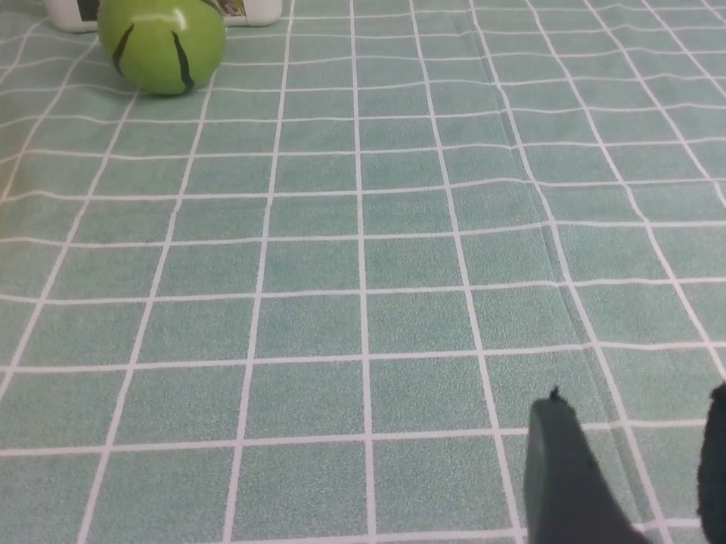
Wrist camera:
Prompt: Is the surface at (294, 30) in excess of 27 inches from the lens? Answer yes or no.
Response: No.

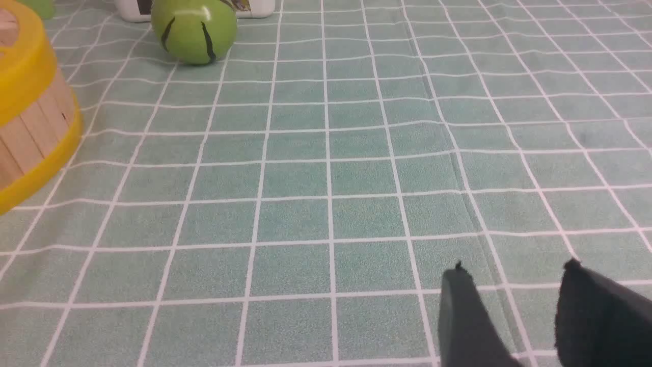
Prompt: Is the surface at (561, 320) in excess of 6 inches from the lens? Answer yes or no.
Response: No.

